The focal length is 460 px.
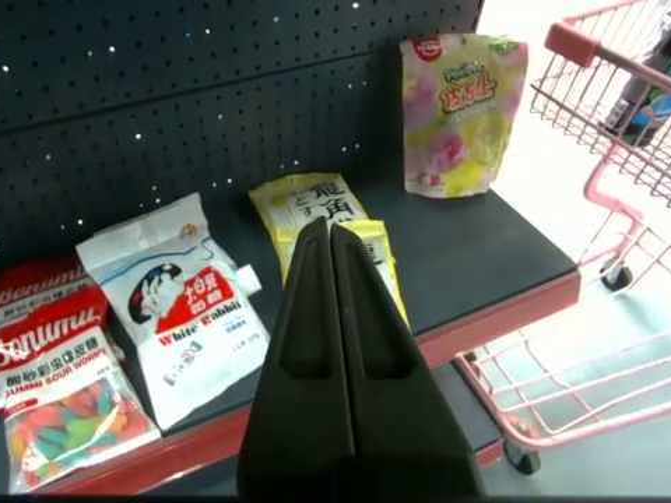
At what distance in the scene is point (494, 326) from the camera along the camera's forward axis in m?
0.544

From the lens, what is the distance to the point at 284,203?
0.605m

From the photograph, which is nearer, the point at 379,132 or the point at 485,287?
the point at 485,287

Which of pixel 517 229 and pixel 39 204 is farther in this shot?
pixel 517 229

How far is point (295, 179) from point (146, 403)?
1.156 feet

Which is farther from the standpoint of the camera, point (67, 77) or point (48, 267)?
point (48, 267)

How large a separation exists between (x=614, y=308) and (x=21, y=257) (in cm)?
120.5

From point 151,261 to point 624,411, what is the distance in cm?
96.0

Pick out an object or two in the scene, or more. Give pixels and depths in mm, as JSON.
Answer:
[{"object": "green-pink bag", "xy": [462, 91], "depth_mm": 595}]

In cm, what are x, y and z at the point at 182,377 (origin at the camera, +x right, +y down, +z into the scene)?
(-14.5, 12.0, 42.5)

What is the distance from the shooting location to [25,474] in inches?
14.28

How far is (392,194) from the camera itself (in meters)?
0.656

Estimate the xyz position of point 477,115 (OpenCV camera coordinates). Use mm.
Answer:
(181, -175, 612)

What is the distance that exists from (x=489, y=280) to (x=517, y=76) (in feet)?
0.883

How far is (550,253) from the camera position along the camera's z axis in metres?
0.594

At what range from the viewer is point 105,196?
1.759ft

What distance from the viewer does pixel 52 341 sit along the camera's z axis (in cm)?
41.2

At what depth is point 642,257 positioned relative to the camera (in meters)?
1.161
